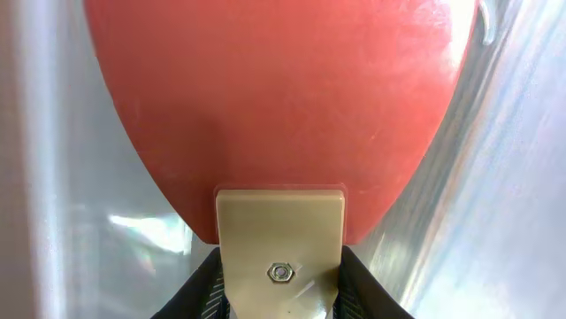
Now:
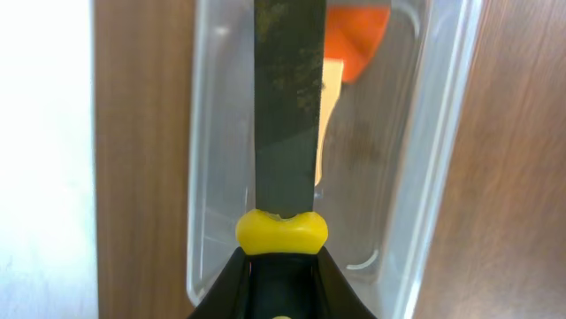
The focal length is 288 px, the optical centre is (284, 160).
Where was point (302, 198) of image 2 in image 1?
moved
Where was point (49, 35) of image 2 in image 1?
out of view
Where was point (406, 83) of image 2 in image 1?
[452, 124]
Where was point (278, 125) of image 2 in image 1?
moved
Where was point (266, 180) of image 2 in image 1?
moved
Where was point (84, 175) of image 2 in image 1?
out of view
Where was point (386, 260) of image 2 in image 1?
out of view
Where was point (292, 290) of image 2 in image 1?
moved
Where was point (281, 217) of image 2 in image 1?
moved
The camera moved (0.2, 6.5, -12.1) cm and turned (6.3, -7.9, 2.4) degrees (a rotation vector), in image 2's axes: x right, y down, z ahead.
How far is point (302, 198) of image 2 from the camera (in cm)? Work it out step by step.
Same point in image 1: it moved, so can't triangulate
Depth ≈ 8.1 cm
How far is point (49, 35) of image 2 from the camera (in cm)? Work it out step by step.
Same point in image 1: out of view, so can't triangulate
Depth ≈ 32.9 cm
